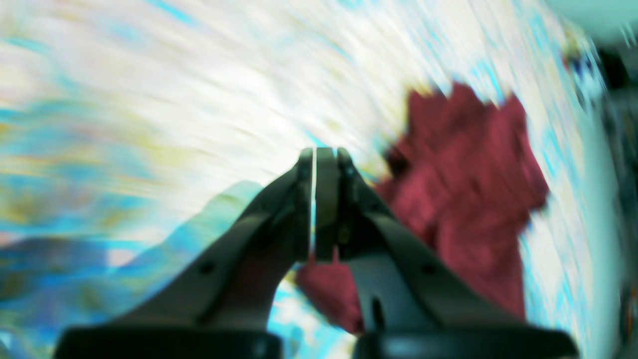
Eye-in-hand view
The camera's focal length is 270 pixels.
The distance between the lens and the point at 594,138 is 78.2 cm.
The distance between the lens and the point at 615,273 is 71.7 cm.
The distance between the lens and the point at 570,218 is 53.2 cm.
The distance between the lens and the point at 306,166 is 10.1 cm.
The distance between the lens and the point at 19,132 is 10.6 cm.
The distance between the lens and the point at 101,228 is 11.7 cm.
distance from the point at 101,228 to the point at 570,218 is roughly 72.1 cm
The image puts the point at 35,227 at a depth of 10.5 cm.
